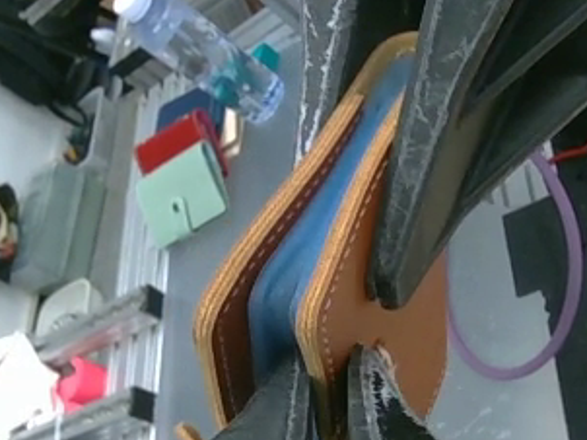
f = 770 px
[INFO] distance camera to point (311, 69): 0.15 metres
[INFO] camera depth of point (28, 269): 2.52 metres
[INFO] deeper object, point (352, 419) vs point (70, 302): point (70, 302)
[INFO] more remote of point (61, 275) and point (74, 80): point (74, 80)
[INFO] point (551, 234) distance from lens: 0.50 metres
